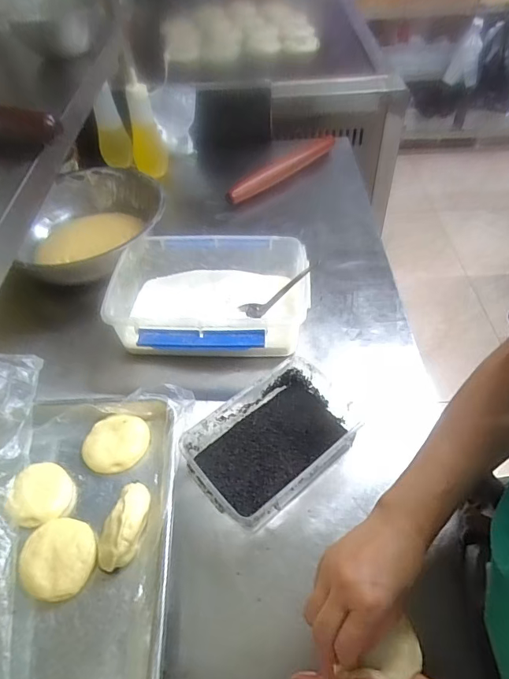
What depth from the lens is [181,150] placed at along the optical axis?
118.3 cm

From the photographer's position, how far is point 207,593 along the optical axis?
20.58 inches

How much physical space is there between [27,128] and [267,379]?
1.443 feet

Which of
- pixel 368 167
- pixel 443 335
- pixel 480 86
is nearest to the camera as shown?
pixel 368 167

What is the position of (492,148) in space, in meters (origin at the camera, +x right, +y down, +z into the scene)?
(1.276, -1.027, 2.380)

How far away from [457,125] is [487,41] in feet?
1.609

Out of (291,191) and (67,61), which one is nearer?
(67,61)

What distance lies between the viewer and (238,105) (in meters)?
1.043

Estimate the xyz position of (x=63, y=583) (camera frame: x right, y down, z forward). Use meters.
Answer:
(-0.211, 0.270, 0.490)

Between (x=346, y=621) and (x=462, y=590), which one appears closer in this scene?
(x=346, y=621)

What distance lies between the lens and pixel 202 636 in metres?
0.503

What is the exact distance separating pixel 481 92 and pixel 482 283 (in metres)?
0.946

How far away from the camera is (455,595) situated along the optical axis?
54.2 centimetres

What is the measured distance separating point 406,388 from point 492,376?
1.404 m

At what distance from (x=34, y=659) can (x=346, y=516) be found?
0.366 m

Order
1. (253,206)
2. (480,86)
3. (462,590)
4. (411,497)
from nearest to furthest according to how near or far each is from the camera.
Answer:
(411,497), (462,590), (253,206), (480,86)

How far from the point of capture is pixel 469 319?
1731 mm

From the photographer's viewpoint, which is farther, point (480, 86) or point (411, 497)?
point (480, 86)

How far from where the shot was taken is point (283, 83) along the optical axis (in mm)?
1115

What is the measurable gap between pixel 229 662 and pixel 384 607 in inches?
9.64

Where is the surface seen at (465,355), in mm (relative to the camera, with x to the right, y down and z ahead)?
(792, 61, 1664)

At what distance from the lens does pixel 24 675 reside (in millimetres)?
448

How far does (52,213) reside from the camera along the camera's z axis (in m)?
0.925
